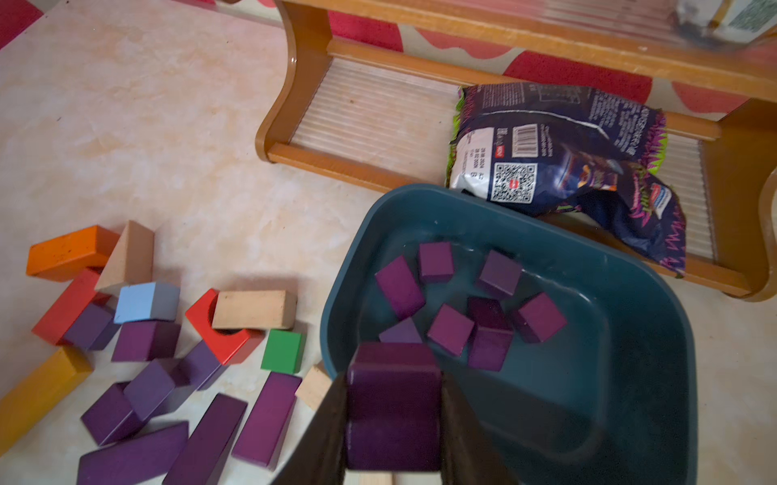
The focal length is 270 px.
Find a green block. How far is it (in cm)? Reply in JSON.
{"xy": [281, 359], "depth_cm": 23.2}
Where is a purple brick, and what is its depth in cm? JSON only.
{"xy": [263, 435], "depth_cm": 21.0}
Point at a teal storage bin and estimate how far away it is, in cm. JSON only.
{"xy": [586, 406], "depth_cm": 22.6}
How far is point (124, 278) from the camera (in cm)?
24.4
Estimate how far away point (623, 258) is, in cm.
20.6
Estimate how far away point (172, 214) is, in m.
0.299
